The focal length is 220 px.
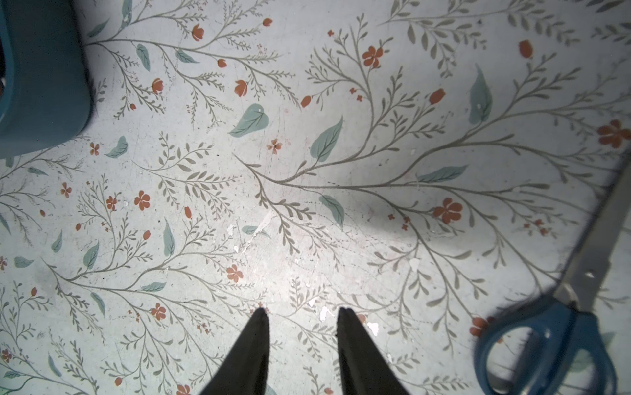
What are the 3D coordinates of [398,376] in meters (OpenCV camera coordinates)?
(0.067, 0.122, 0.159)

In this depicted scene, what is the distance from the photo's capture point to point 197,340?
0.641 ft

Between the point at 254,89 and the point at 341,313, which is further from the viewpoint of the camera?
the point at 254,89

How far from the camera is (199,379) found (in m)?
0.198

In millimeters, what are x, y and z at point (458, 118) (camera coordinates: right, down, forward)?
(97, -44, 140)

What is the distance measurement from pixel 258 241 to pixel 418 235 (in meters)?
0.117

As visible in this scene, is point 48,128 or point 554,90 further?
point 48,128

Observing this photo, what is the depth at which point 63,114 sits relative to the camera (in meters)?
0.178

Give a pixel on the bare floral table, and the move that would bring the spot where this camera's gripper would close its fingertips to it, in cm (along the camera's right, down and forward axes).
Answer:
(307, 171), offset (0.1, -6.6, 6.8)

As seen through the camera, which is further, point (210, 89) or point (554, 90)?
point (210, 89)

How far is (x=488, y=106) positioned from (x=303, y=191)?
0.128 metres

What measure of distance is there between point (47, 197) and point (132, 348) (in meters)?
0.166

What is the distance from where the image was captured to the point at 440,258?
0.484 ft

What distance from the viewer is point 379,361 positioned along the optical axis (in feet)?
0.208

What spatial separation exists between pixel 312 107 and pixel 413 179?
8.4 cm

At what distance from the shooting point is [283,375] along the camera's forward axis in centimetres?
17.9

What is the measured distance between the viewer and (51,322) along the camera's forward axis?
236 mm

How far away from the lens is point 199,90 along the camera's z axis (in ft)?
0.586
